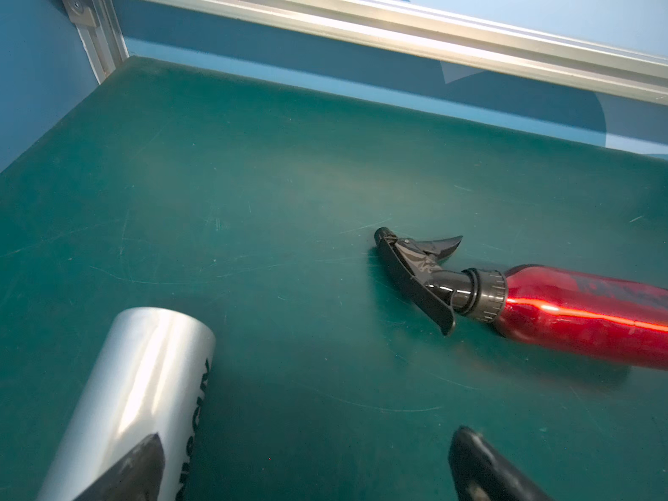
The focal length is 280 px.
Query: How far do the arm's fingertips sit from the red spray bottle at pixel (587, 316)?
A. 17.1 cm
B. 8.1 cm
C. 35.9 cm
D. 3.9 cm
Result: A
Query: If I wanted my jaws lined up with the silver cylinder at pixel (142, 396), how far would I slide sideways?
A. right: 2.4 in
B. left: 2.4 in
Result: B
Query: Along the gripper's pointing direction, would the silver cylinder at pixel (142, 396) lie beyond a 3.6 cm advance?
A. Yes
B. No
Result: B
